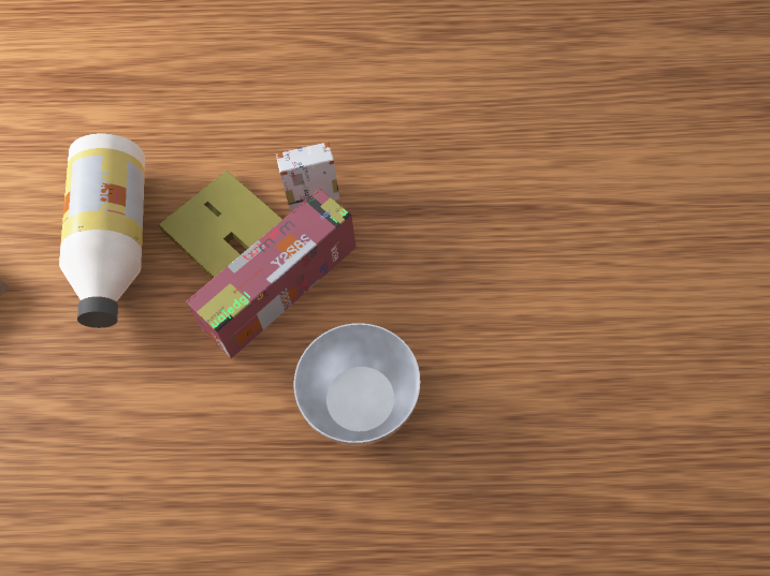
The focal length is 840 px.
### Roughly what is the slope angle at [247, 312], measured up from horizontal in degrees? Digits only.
89

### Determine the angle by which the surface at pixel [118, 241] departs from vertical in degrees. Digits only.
46

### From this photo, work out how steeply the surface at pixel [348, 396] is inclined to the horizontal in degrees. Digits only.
0

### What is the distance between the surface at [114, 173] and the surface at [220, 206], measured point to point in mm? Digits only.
91

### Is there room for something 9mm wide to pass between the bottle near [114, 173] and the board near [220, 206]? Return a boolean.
true

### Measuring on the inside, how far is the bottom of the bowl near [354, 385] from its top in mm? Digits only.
39

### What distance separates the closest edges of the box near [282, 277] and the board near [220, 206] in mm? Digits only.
4

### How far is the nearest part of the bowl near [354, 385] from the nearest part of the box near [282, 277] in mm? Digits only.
53

